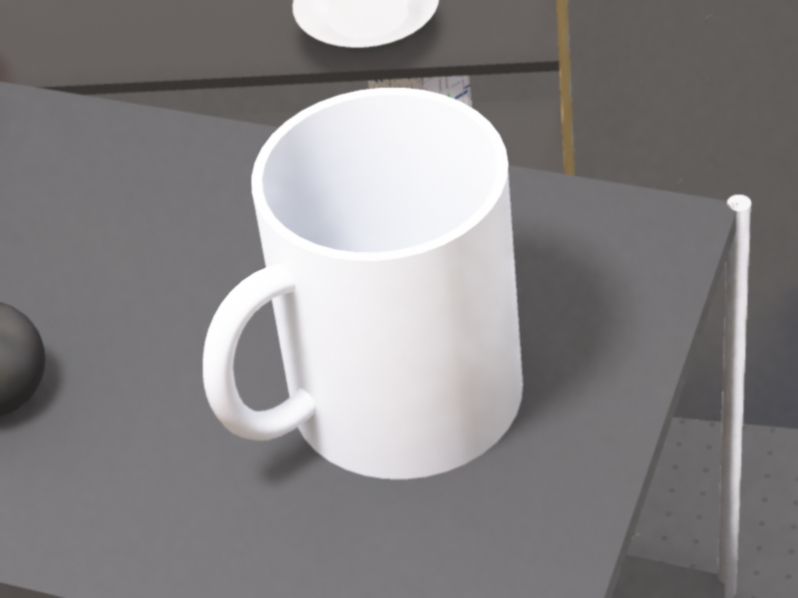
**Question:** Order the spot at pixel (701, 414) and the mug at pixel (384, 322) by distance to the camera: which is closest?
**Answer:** mug at pixel (384, 322)

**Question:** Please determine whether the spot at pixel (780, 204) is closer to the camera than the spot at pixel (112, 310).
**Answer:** No.

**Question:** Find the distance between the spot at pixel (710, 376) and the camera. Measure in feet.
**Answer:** 7.8

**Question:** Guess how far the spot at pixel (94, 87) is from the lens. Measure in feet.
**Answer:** 7.1

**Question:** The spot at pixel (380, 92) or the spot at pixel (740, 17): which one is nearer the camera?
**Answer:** spot at pixel (380, 92)

